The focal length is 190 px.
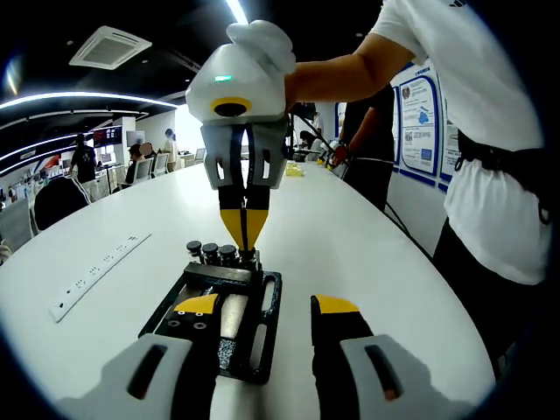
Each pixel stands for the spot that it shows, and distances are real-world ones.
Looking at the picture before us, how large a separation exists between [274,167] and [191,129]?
21.422 feet

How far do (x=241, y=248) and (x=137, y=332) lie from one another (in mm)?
165

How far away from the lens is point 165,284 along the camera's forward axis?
0.214 m

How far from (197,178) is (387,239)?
938 mm

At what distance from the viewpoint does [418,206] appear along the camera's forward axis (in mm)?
1558

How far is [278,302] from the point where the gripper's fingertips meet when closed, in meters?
0.095

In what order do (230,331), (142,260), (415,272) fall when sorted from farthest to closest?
(142,260), (415,272), (230,331)

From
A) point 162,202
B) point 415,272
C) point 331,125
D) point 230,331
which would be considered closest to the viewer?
point 230,331

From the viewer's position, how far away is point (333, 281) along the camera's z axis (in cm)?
23.3

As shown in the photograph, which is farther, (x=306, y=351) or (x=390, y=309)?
(x=390, y=309)

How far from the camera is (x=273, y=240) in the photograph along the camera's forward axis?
1.125ft

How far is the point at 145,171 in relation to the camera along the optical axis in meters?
2.370

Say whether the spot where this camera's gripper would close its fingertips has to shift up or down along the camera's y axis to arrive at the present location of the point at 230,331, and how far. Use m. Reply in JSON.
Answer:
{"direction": "down", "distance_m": 0.048}

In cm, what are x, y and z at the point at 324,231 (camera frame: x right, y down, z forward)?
(11.1, 4.1, 37.6)

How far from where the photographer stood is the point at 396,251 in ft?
0.945

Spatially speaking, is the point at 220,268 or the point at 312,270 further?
the point at 312,270

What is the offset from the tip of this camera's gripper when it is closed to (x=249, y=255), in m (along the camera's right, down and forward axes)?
(-0.028, -0.010, 0.085)

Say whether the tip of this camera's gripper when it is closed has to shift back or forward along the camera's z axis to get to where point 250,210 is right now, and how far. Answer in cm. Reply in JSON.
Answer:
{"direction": "forward", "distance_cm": 6.7}

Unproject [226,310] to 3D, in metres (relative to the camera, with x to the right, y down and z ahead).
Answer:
(-0.045, 0.097, 0.160)

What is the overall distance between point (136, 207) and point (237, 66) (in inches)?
24.15

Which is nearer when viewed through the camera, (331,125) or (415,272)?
(415,272)

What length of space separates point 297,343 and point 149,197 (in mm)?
736

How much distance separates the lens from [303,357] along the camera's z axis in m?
0.131

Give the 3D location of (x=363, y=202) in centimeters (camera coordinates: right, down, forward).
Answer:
(31.2, -3.2, 56.8)

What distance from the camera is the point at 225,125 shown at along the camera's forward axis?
0.535ft

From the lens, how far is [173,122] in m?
5.304

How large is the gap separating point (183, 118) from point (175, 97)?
0.934m
